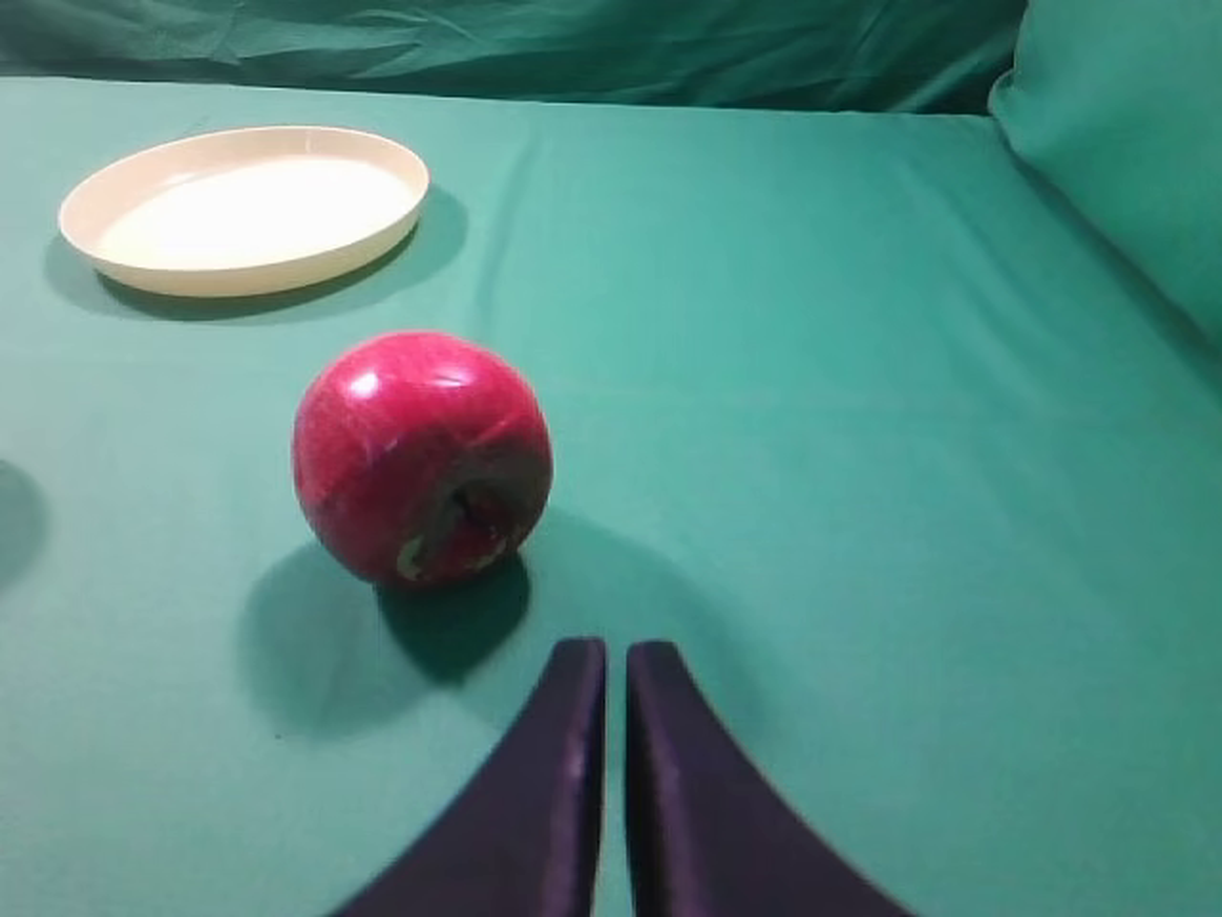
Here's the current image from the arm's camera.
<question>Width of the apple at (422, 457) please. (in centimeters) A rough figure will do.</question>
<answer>about 8 centimeters</answer>
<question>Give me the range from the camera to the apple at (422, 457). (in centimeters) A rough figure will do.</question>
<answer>about 26 centimeters</answer>
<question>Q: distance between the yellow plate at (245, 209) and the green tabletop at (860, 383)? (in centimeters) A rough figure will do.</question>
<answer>about 35 centimeters</answer>
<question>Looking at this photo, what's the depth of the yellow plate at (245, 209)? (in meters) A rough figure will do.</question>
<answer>about 0.53 meters</answer>
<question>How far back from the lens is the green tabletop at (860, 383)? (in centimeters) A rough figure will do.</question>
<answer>about 40 centimeters</answer>
